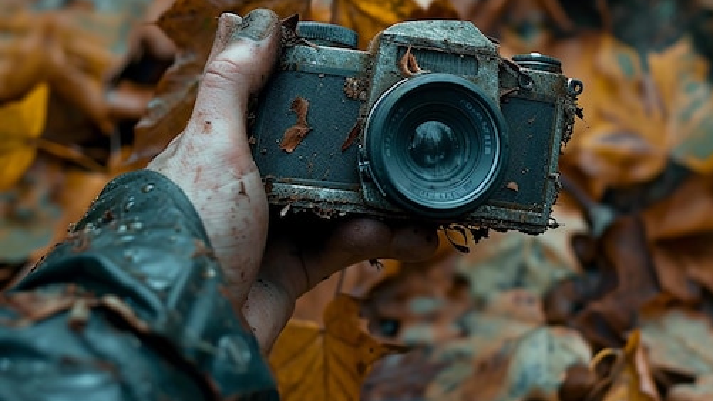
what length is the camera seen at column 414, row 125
About 0.134 m
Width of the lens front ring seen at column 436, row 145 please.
About 0.062 m
